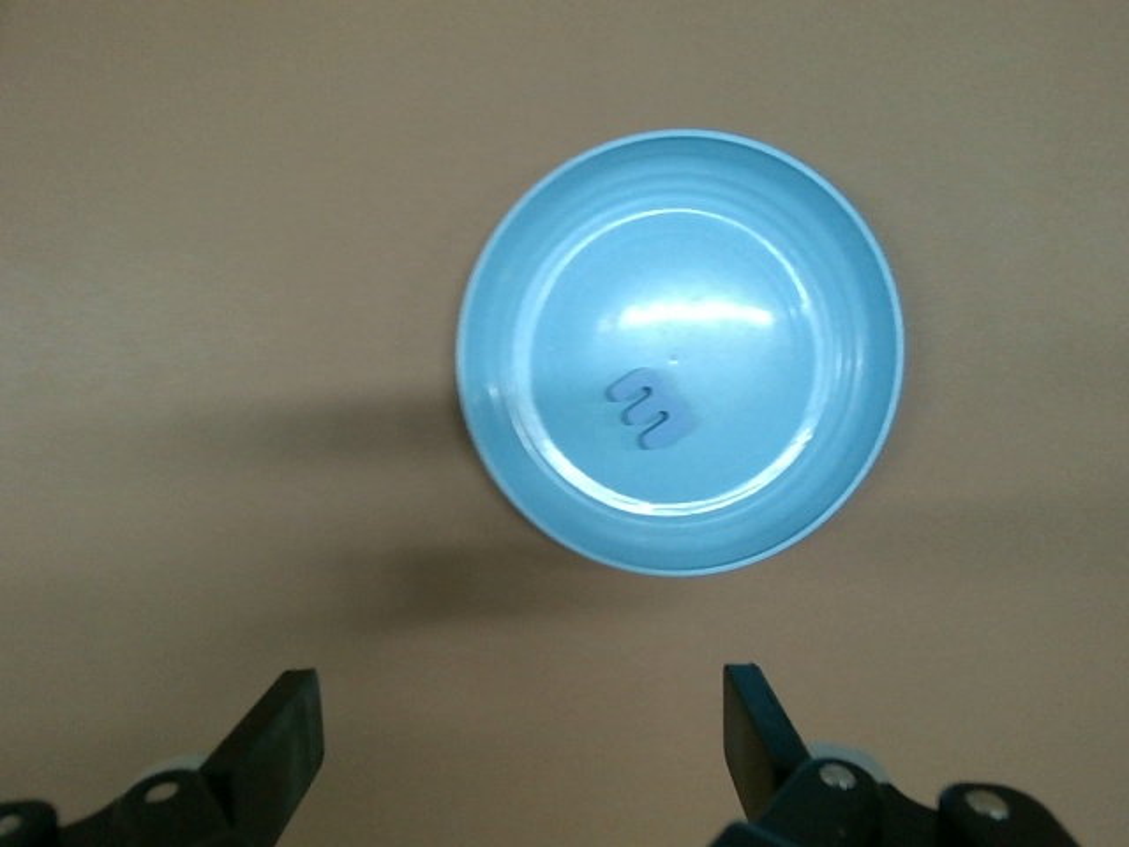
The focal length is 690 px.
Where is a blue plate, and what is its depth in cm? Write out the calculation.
Position in the image: (531, 265)
Edge pixels: (521, 512), (839, 194)
Size in pixels = √((839 − 521)² + (512 − 194)²) = 450 px
Physical size ≈ 19.7 cm
Depth = focal length × physical size / size in pixels = 690 × 19.7 / 450 = 30.2 cm
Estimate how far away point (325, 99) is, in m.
0.319
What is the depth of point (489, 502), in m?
0.336
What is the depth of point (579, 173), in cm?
29.8
